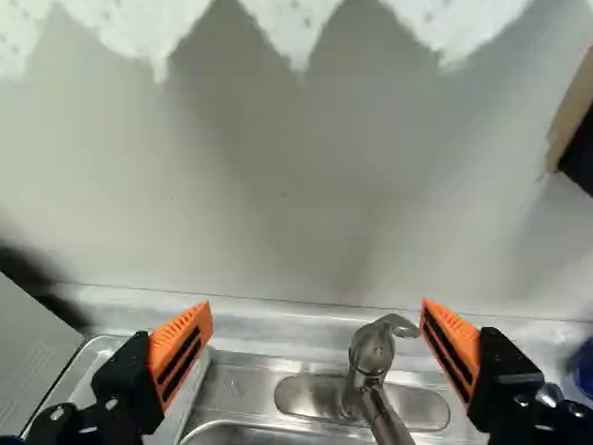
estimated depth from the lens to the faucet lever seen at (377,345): 25 centimetres.
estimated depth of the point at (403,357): 42 centimetres.
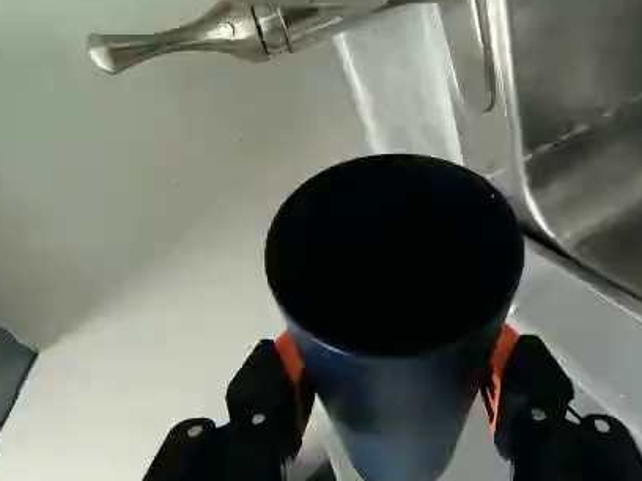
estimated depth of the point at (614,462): 9 centimetres.
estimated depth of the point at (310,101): 43 centimetres.
